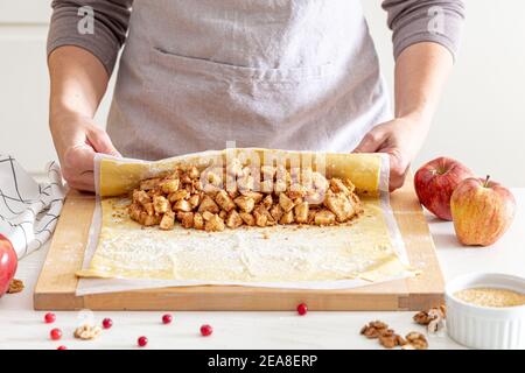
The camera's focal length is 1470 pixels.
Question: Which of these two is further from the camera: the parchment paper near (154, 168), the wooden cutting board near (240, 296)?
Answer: the parchment paper

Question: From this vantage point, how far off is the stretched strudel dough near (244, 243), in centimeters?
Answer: 166.3 cm

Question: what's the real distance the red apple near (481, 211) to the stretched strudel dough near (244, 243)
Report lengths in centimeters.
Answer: 27.3 cm

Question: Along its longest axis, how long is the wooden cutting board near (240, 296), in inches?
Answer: 16.6 in

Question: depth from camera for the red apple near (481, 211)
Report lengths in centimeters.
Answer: 168.5 cm

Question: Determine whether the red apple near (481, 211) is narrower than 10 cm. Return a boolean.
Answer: true

